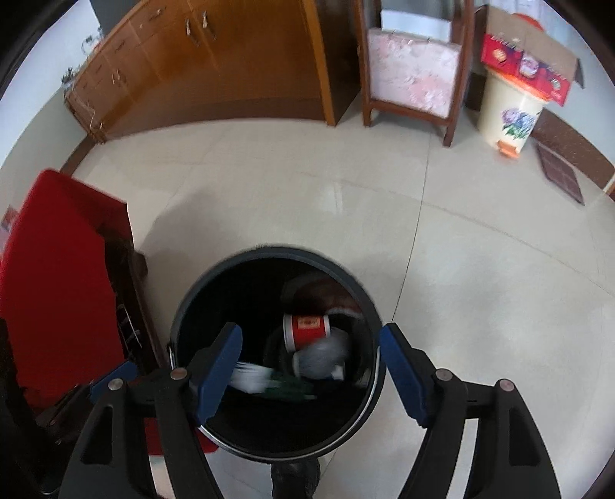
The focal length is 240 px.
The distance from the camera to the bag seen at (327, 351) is 360 mm.
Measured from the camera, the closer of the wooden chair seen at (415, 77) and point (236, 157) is the wooden chair seen at (415, 77).
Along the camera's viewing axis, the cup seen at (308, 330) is 371 mm out.
